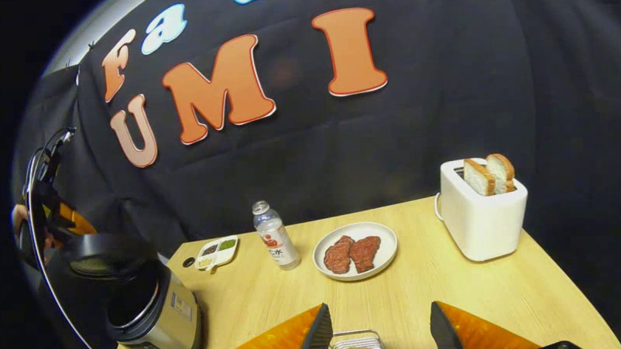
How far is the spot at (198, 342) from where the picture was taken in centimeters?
37 cm
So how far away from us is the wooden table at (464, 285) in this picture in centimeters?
33 cm
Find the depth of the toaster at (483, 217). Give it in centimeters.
33 cm
